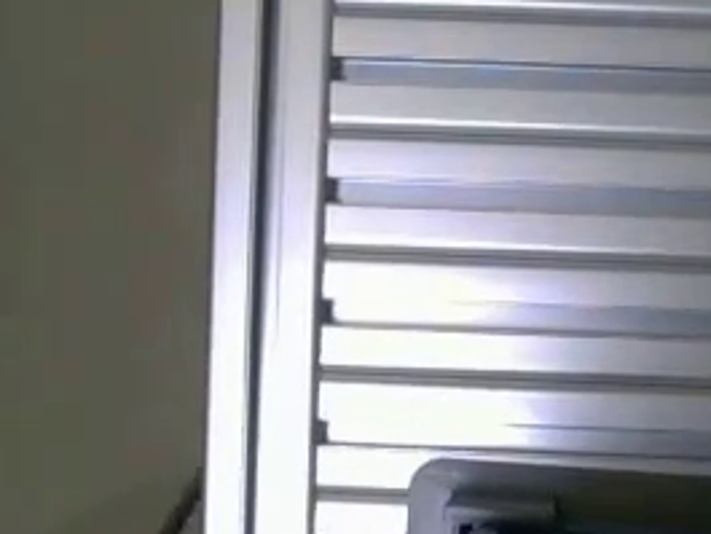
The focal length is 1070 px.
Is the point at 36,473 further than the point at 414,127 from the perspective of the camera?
Yes

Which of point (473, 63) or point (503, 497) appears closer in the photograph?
point (503, 497)

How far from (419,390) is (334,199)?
7.0cm

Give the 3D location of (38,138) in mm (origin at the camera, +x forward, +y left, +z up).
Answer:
(1261, 343, 137)

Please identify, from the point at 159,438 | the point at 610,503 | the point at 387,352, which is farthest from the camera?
the point at 159,438

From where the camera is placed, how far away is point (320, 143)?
0.37m

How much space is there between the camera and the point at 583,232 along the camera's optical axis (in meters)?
0.35

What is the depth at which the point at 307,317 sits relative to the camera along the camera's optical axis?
36.0 cm

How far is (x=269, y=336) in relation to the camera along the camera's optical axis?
362 mm

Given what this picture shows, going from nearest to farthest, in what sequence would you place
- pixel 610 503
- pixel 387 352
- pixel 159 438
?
pixel 610 503 → pixel 387 352 → pixel 159 438

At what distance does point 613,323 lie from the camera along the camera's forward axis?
34.2 centimetres

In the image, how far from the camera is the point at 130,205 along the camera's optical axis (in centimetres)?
123.1

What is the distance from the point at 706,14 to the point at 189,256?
0.91 meters

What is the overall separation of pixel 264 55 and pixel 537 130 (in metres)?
0.10

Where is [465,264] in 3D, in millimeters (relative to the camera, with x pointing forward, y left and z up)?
(353, -37, 1)

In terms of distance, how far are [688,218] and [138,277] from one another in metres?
0.94

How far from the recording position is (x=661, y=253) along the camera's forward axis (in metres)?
0.34

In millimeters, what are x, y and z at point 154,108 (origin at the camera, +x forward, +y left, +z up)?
(1239, 215, 169)

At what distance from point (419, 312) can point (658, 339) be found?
3.11 inches

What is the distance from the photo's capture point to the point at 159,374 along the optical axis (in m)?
1.20

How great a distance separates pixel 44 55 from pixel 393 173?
0.99 metres

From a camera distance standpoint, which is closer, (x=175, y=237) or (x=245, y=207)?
(x=245, y=207)

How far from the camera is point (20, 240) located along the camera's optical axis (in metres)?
1.25
